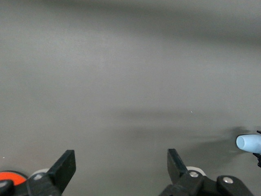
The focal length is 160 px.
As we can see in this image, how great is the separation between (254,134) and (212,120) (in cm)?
19.1

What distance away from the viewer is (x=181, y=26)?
0.559 meters

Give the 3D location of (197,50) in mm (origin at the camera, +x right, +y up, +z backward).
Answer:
(242, 183, -578)

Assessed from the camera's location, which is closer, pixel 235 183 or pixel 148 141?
pixel 235 183

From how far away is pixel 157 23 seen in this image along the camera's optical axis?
1.803ft

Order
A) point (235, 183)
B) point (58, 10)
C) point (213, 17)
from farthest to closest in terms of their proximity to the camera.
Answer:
point (213, 17)
point (58, 10)
point (235, 183)

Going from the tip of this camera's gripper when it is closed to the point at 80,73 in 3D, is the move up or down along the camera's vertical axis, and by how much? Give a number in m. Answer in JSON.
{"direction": "up", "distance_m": 0.155}

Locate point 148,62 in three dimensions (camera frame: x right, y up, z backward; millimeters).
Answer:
(61, 135, -568)

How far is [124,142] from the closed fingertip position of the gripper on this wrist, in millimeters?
455

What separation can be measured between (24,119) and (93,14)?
0.437 m

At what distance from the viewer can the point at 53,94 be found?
55.4 cm

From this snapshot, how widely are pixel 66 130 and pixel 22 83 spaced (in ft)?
0.715

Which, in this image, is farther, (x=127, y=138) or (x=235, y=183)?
(x=127, y=138)

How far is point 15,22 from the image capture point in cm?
50.6

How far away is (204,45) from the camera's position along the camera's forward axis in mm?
578

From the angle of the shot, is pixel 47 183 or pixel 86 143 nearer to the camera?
pixel 47 183

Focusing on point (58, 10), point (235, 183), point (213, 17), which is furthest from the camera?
point (213, 17)

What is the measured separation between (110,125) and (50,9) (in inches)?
17.19

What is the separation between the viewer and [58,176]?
11.8 cm

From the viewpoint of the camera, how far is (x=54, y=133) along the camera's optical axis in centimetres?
57.7

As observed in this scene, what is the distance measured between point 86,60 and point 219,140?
61.3 centimetres

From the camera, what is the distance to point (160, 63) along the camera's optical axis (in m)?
0.573

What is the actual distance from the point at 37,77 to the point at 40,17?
0.194 m

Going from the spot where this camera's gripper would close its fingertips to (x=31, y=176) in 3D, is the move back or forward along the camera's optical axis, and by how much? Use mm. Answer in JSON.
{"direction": "back", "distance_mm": 58}

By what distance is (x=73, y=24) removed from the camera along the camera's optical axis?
1.719 feet

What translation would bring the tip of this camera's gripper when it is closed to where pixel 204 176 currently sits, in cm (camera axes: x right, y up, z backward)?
(5.9, 1.1, 5.8)

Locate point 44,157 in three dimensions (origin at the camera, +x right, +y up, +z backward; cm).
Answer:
(-32.7, -21.6, -58.8)
